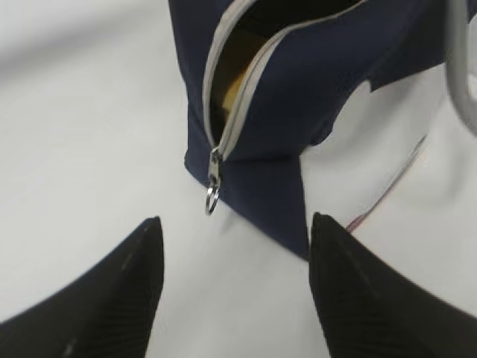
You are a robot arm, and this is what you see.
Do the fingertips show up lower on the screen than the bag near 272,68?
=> Yes.
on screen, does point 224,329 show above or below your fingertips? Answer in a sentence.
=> Point 224,329 appears below the fingertips in the 2D image.
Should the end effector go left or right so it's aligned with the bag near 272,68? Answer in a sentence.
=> Horizontally, the bag near 272,68 is offset from the gripper to the right.
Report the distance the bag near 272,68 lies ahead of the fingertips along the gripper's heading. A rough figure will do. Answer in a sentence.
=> The forward offset of the bag near 272,68 from the gripper's fingertips along the gripper's axis is 3 inches.
